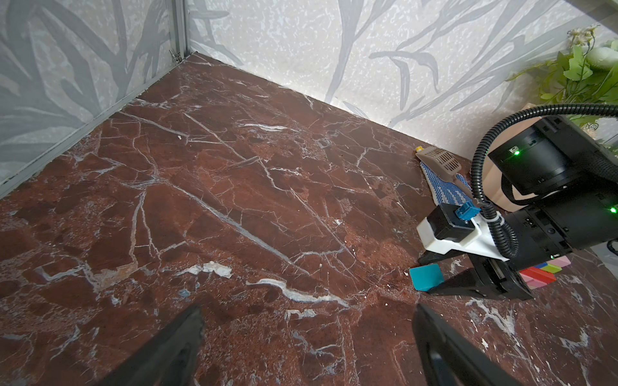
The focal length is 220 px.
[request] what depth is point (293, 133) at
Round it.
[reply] 45 cm
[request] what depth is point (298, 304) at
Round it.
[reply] 25 cm
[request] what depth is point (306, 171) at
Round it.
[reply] 39 cm
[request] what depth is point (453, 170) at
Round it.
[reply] 53 cm
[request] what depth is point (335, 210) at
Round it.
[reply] 36 cm
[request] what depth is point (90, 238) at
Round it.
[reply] 22 cm
